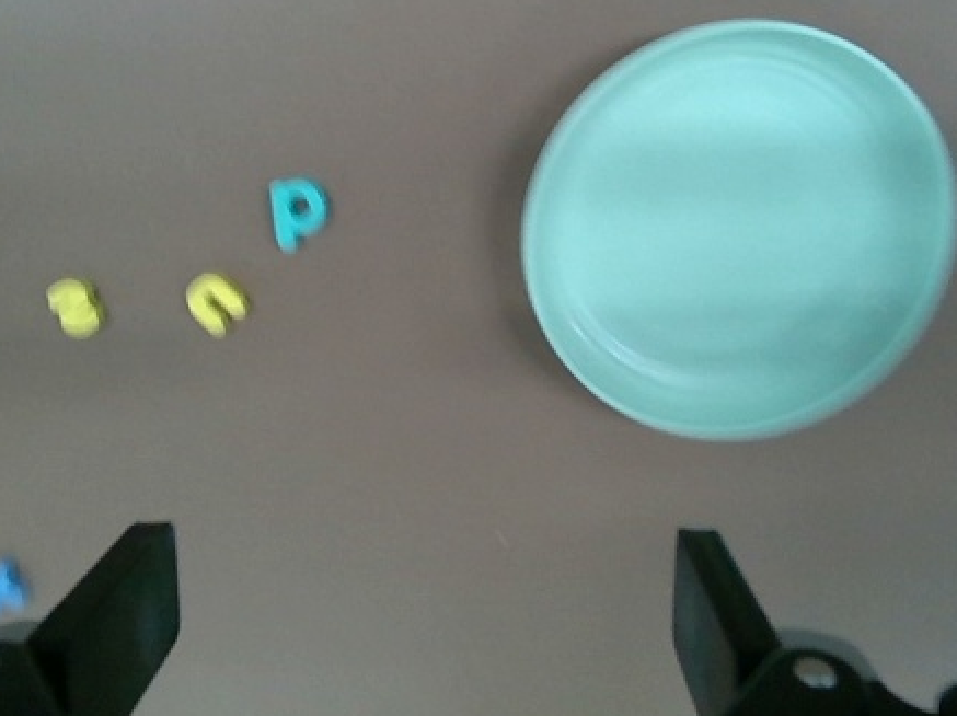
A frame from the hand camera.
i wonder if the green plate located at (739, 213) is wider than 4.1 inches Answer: Yes
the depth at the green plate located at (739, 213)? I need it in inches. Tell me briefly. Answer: Looking through the camera, the green plate located at (739, 213) is about 15.9 inches away.
